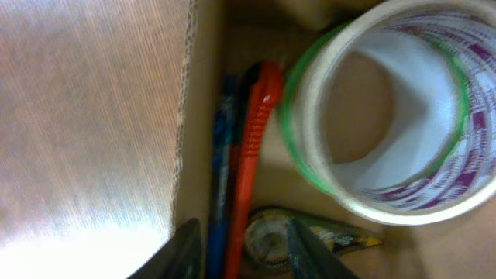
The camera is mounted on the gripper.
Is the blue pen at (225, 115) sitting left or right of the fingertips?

left

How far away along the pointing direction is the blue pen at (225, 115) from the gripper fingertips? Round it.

0.06 metres

